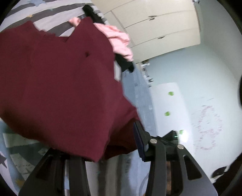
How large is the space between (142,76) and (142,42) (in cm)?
70.0

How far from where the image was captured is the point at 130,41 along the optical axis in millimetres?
1380

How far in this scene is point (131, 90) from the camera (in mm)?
658

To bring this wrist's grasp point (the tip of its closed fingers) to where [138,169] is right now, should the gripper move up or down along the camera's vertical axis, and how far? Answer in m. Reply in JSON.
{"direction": "down", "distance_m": 0.363}

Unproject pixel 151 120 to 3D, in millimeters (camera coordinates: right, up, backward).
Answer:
(382, -253, -996)

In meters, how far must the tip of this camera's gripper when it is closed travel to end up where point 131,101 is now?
0.474

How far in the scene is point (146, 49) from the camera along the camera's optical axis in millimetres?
1523

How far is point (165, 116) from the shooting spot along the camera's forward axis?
130.8 centimetres

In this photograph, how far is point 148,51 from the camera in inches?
61.33

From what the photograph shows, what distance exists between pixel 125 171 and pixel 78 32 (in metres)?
0.567

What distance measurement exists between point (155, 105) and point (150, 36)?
121.0 centimetres

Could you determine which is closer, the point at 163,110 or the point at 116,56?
the point at 116,56

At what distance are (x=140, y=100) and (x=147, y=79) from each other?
92.1 centimetres

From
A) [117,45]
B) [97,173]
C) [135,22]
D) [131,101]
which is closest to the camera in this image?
[97,173]

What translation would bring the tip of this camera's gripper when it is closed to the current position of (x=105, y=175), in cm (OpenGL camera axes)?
(-3.8, -20.2, -7.9)

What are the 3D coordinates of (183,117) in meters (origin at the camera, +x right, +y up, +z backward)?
(1.007, -0.287, -1.158)

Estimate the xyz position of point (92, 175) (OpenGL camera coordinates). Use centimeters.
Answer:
(-6.8, -20.3, -17.5)

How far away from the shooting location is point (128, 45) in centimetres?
146.5

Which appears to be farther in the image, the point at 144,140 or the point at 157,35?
the point at 157,35

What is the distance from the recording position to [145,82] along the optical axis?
51.28 inches

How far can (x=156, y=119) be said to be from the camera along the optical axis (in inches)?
53.12

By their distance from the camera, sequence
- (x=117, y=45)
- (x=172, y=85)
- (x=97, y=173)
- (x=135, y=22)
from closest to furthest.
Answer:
(x=97, y=173), (x=117, y=45), (x=135, y=22), (x=172, y=85)

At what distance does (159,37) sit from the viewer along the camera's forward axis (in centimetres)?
127.6

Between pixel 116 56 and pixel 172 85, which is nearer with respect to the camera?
pixel 116 56

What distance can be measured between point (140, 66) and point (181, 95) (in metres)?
0.962

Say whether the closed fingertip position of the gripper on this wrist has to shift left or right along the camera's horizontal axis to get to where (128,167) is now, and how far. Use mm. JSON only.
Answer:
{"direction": "right", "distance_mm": 47}

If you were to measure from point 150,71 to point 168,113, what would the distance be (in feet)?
3.805
